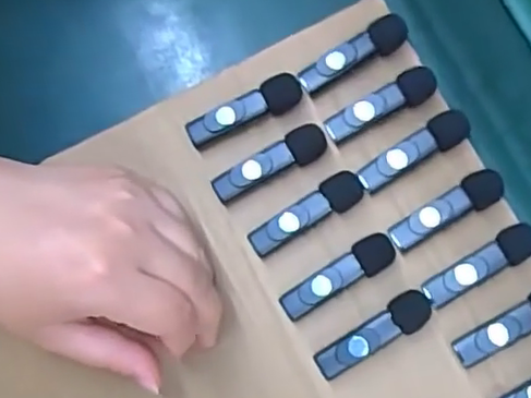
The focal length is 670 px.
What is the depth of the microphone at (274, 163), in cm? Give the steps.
Edge pixels: (218, 197), (324, 133)
Physical span across the view ≈ 6.7 cm
Span in pixels = √((324 - 218)² + (197 - 133)²) = 124 px
Distance = focal length · physical span / span in pixels = 670 · 6.7 / 124 = 36.2 cm
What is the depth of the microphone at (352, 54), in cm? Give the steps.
Edge pixels: (303, 87), (404, 22)
Physical span across the view ≈ 6.6 cm
Span in pixels = √((404 - 303)² + (87 - 22)²) = 120 px
Distance = focal length · physical span / span in pixels = 670 · 6.6 / 120 = 36.9 cm
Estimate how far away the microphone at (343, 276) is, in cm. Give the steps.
Edge pixels: (282, 307), (392, 243)
Physical span across the view ≈ 6.6 cm
Span in pixels = √((392 - 282)² + (307 - 243)²) = 127 px
Distance = focal length · physical span / span in pixels = 670 · 6.6 / 127 = 34.8 cm
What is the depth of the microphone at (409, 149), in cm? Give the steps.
Edge pixels: (360, 182), (466, 118)
Physical span across the view ≈ 6.6 cm
Span in pixels = √((466 - 360)² + (182 - 118)²) = 124 px
Distance = focal length · physical span / span in pixels = 670 · 6.6 / 124 = 35.7 cm
